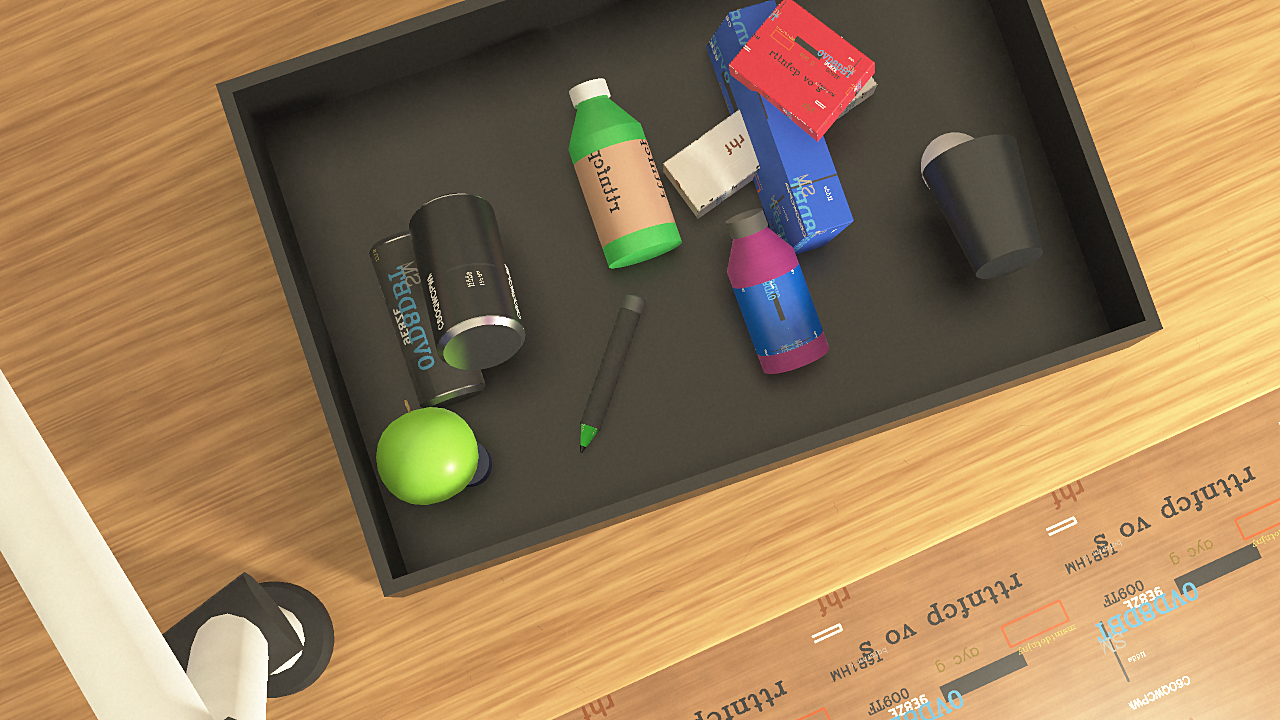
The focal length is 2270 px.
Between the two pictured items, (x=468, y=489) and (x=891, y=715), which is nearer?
(x=468, y=489)

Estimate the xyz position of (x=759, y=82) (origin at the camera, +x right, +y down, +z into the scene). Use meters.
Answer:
(0.089, -0.207, 1.690)

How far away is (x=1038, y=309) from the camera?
1.776 m

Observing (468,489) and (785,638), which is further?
(785,638)

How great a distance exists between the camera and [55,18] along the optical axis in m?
1.811

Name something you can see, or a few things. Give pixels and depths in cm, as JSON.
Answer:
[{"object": "box", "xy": [780, 148], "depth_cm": 170.1}]

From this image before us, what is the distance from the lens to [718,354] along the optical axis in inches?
69.86

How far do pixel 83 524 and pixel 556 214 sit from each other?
0.627m

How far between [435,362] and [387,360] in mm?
69

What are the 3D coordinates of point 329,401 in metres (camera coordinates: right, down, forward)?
(-0.227, 0.030, 1.655)

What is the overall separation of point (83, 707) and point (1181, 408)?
2.900ft

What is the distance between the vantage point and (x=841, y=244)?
5.850 feet

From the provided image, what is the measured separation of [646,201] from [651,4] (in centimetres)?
17.9

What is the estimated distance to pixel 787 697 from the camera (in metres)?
2.363

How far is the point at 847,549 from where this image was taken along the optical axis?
1.760 meters

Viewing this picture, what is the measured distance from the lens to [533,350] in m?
1.776

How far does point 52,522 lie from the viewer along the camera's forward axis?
4.064 ft
